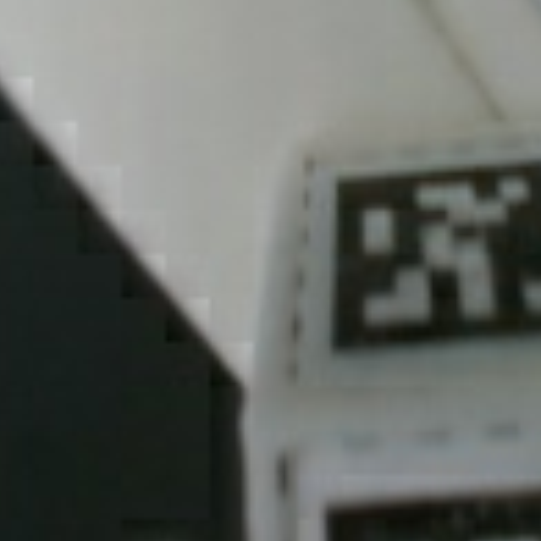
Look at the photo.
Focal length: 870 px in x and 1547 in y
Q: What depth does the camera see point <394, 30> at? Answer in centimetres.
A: 8.6
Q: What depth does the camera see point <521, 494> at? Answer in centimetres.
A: 5.8
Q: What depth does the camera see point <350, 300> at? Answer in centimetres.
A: 6.6
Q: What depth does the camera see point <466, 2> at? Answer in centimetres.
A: 8.4
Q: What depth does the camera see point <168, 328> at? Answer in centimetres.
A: 20.8
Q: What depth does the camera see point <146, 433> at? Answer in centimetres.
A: 21.7
